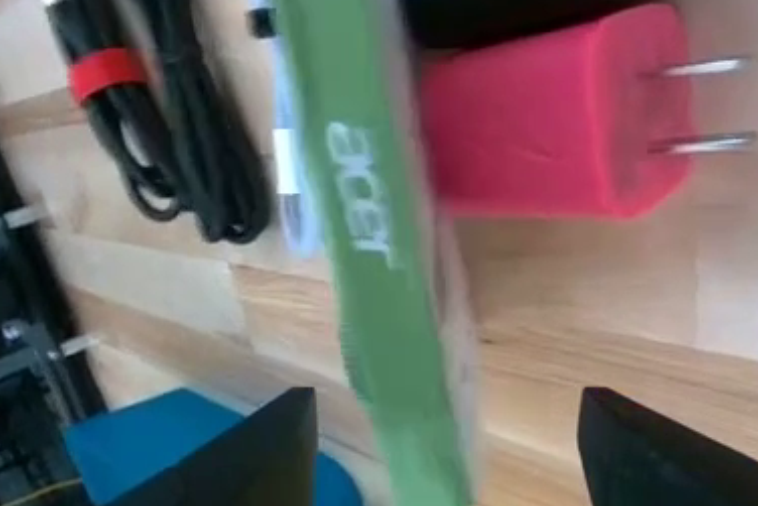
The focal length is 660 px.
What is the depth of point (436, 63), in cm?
12.7
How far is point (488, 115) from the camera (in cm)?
11.8
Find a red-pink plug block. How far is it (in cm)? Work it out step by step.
Location: (561, 107)
Edge pixels: (541, 35), (586, 215)
Size in the image = √((586 − 541)² + (215 − 35)²) = 186 px
Actual size ≈ 3.1 cm
Distance = focal length × actual size ÷ size in the image = 660 × 3.1 ÷ 186 = 11.0 cm
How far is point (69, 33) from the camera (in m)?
0.260
